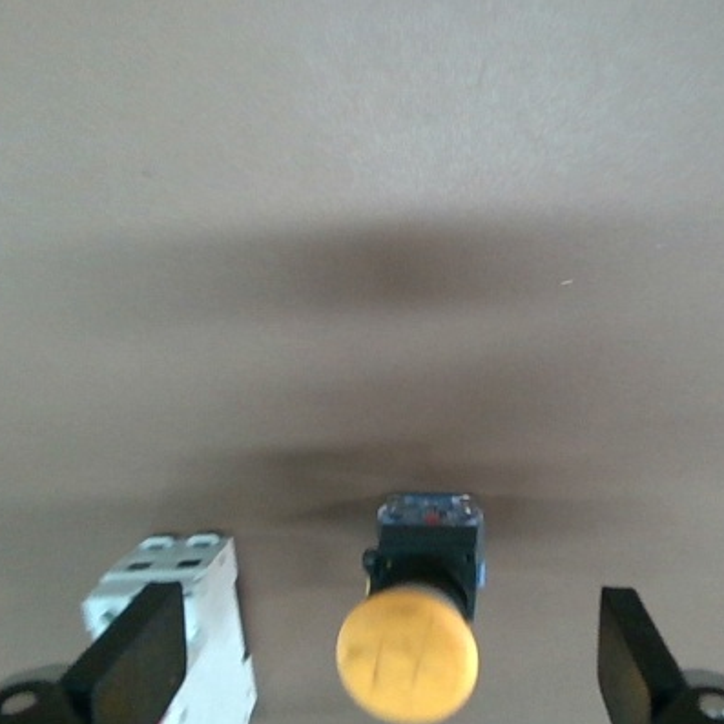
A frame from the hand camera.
Say how the jaws should travel, in their own frame, to arrive at the yellow button near (407, 650).
1mm to the right, 22mm down and 20mm forward, relative to the hand.

